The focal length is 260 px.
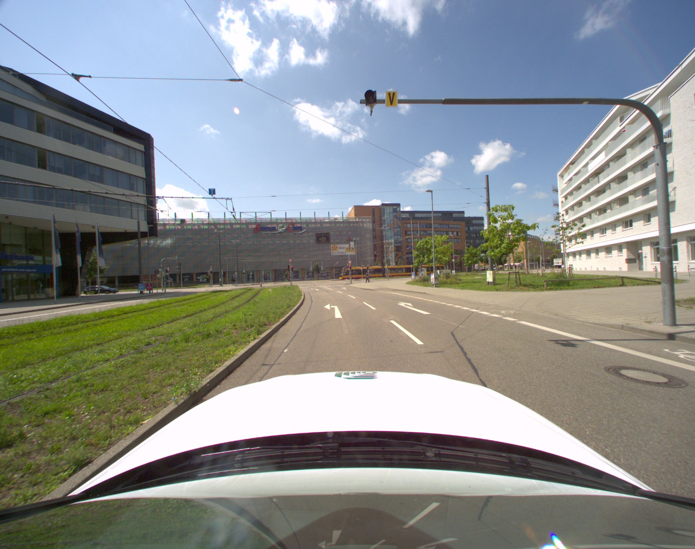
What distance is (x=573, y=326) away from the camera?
7.05 metres

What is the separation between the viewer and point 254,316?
31.8 ft

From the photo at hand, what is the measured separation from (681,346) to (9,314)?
26086 mm

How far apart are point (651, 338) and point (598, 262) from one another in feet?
163

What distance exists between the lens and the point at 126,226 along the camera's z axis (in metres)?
33.5

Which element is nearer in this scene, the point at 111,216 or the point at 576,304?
the point at 576,304

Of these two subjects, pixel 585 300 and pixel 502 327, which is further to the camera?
pixel 585 300

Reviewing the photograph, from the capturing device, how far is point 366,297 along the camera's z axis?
59.1 ft

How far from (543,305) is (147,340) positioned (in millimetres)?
13176

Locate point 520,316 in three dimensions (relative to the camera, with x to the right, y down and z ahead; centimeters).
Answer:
(560, 143, 866)

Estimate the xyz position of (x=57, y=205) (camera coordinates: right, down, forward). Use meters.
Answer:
(-31.79, -7.17, 28.04)

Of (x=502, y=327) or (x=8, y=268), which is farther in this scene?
(x=8, y=268)

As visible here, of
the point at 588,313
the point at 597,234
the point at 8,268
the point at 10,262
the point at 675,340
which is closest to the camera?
the point at 675,340

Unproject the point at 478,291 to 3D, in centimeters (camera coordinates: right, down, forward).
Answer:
(863, 122, 1775)

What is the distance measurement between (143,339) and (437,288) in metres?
19.9

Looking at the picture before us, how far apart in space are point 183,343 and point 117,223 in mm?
37904

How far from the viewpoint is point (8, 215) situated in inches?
974

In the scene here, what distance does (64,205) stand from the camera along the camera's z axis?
28453 millimetres

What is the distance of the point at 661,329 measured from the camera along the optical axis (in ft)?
19.2

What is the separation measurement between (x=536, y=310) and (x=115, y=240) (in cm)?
4671

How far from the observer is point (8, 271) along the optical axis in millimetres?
25751

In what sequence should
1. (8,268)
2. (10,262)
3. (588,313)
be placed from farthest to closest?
(10,262), (8,268), (588,313)

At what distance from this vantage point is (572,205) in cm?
4938
